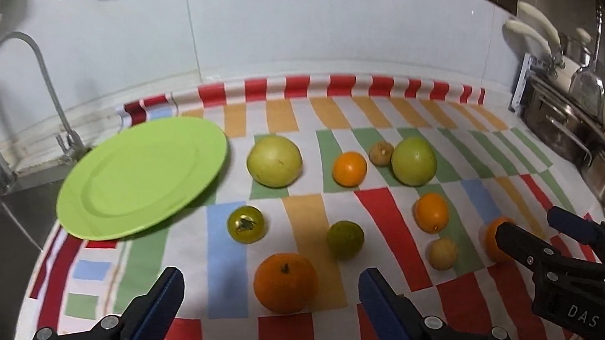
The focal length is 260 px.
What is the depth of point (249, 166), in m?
0.232
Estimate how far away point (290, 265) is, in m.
0.149
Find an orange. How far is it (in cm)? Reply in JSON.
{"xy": [285, 282], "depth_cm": 14.4}
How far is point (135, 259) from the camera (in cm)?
19.6
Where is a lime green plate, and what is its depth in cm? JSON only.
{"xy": [140, 177], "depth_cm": 26.8}
